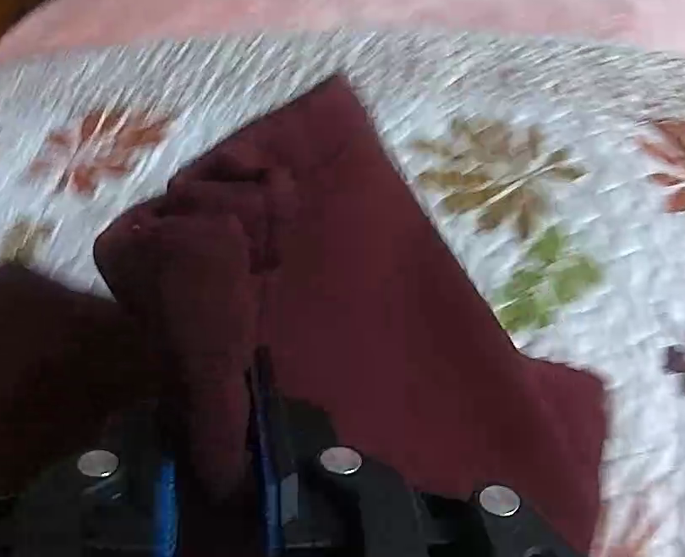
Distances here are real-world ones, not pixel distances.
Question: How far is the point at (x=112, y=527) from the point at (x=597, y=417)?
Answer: 257 mm

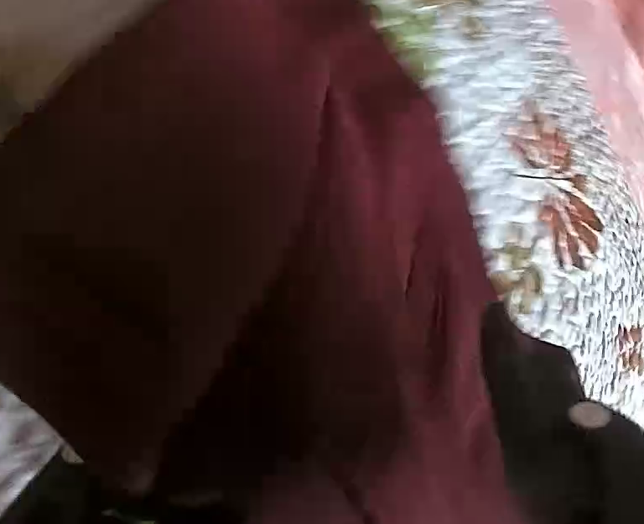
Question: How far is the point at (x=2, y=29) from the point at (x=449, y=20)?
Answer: 311 mm

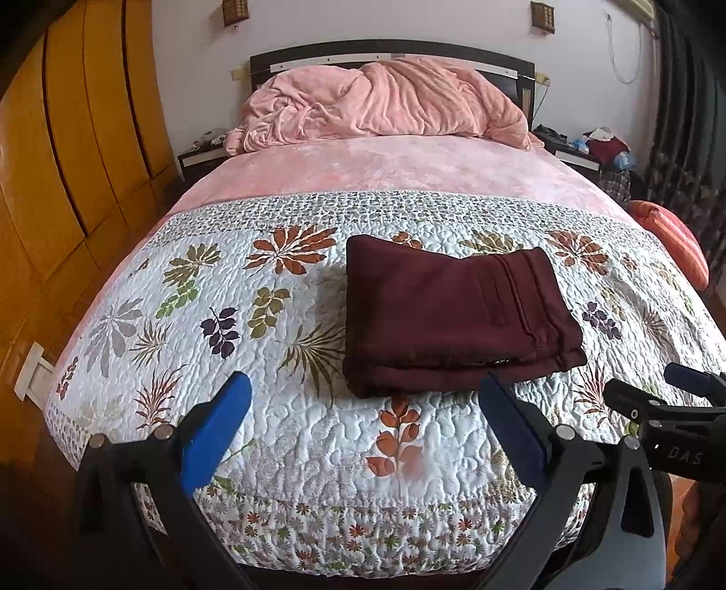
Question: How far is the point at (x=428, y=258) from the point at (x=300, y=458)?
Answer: 284 mm

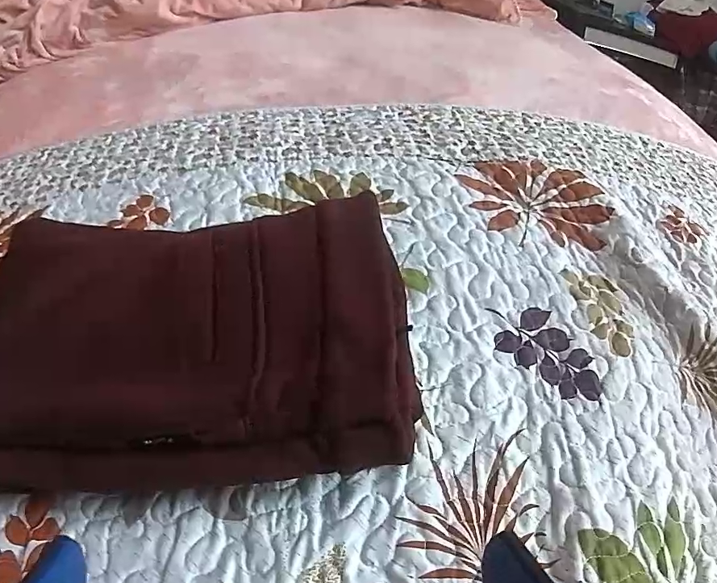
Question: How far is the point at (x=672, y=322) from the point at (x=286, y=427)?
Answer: 338 mm

